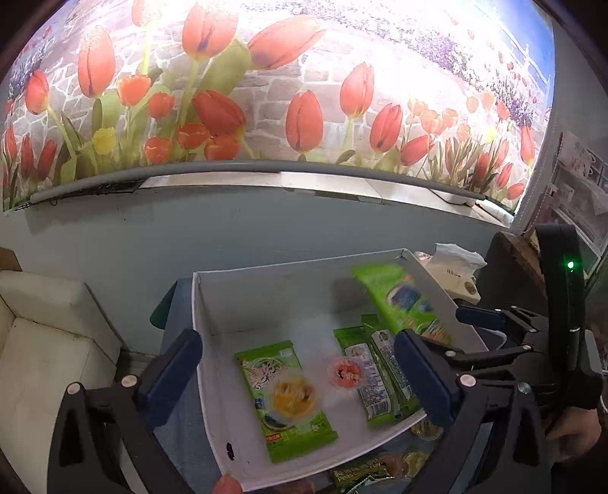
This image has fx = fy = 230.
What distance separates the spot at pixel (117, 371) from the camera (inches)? Depth: 26.4 in.
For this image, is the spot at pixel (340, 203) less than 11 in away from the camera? No.
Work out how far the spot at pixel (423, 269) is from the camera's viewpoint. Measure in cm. About 29.3 cm.
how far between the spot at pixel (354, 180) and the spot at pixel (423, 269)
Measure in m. approx 0.276 m
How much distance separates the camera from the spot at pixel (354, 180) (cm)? It's about 48.7 cm away.
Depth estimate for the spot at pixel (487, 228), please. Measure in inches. That's 20.8 in.
